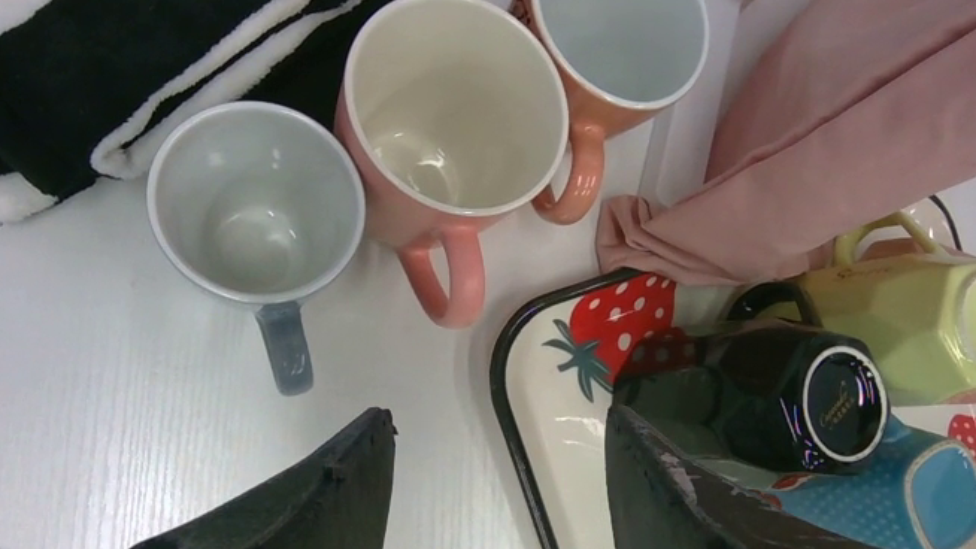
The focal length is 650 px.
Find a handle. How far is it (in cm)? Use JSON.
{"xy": [563, 209], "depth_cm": 26.9}
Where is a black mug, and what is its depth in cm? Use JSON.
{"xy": [787, 400], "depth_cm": 25.0}
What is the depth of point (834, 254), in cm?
38.6
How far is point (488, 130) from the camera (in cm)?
28.1
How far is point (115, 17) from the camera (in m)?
0.228
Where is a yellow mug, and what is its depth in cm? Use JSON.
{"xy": [928, 303], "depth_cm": 29.2}
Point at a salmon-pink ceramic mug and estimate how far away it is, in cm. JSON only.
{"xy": [454, 97], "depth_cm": 28.0}
